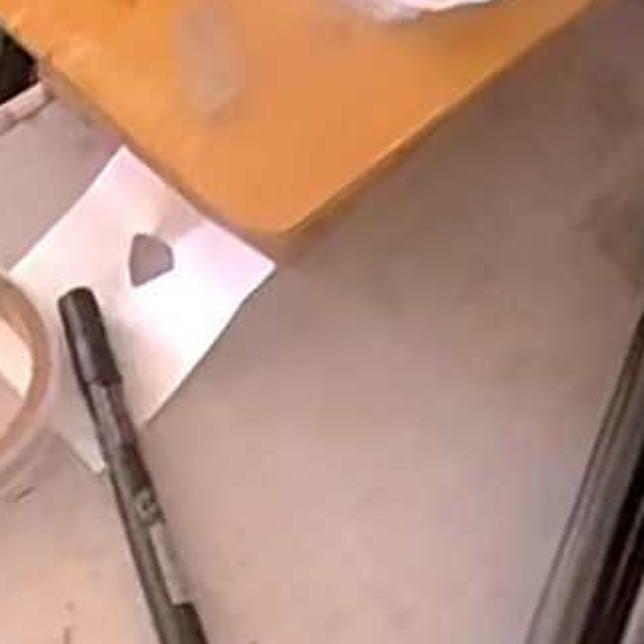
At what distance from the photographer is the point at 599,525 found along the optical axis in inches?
17.53

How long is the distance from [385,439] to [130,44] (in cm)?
16.1

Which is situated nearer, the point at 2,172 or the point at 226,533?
the point at 226,533

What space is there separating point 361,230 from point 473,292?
47mm

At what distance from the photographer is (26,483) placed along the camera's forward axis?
1.612 feet

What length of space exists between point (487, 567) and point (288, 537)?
6.4 cm

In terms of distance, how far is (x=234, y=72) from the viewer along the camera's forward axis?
0.447m

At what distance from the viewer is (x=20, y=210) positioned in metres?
0.553

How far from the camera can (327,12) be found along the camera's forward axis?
458mm

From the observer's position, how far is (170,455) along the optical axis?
498mm

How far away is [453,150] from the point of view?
1.888 feet

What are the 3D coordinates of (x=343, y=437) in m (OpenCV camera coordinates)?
(0.007, 0.039, 0.512)

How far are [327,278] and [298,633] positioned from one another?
0.434ft

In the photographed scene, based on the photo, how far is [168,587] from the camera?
1.521 ft

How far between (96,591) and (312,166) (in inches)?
6.08

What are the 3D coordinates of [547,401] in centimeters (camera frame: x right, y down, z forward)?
(7.7, 2.7, 52.6)

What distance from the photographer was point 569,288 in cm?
55.3

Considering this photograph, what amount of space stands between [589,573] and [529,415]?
0.317 feet

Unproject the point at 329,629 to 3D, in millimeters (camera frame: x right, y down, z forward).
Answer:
(2, 95, 476)
